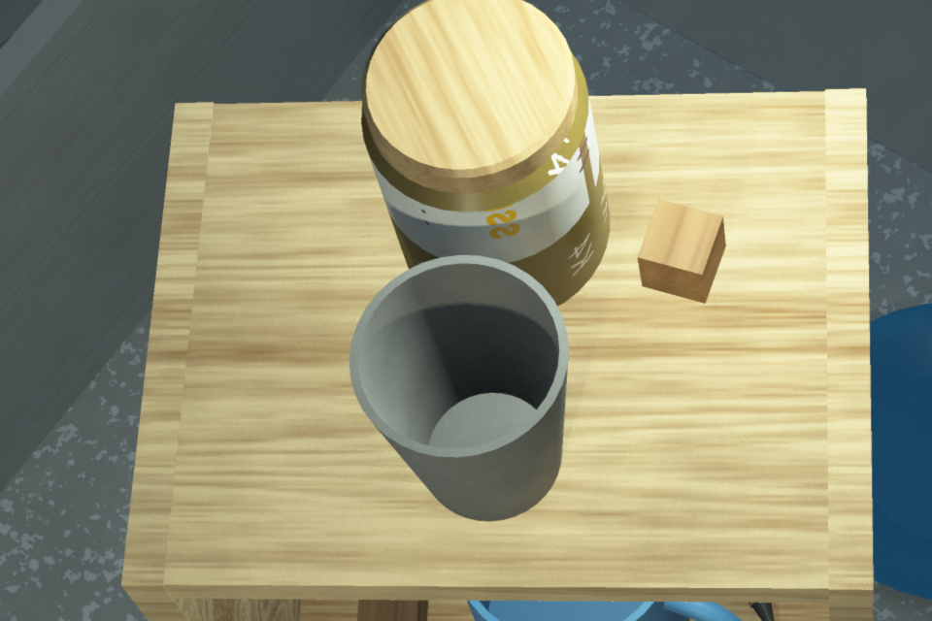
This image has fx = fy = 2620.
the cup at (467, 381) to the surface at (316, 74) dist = 3 ft
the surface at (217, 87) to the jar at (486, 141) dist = 3 ft
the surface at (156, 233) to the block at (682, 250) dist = 3 ft
